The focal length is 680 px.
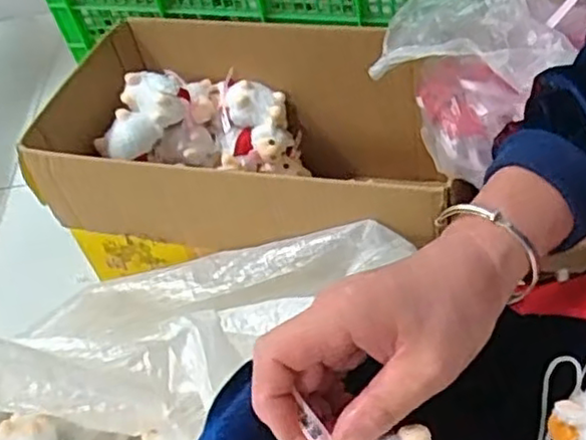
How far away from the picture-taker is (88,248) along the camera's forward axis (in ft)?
3.116

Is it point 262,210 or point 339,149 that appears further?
point 339,149

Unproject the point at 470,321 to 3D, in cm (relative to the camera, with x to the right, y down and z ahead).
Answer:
(8.5, 4.9, 32.1)

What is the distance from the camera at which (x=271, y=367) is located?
30.9cm

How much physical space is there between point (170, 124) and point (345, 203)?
0.353 meters

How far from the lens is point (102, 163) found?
80.7 cm

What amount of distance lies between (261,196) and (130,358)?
9.35 inches

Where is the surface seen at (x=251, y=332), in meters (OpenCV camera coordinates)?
(-0.038, 0.107, 0.663)

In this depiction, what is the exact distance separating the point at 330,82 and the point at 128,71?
281 millimetres

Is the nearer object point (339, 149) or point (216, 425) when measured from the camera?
point (216, 425)

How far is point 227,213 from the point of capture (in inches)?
31.96

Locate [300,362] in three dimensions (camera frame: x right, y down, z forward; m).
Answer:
(0.004, 0.064, 0.311)

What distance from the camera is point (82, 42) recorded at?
42.68 inches

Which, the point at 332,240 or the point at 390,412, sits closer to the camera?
the point at 390,412

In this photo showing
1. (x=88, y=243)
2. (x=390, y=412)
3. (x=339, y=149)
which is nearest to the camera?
(x=390, y=412)

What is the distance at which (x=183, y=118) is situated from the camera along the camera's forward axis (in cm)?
98.6

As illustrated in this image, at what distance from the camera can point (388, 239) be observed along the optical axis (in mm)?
717

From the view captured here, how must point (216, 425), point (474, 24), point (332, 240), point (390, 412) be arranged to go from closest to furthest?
point (390, 412)
point (216, 425)
point (474, 24)
point (332, 240)

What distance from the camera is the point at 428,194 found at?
2.274 ft

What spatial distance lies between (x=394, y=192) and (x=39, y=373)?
395 mm

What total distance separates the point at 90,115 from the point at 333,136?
0.344 metres

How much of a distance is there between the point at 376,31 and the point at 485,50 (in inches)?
12.31

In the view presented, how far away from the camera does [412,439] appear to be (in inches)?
12.53
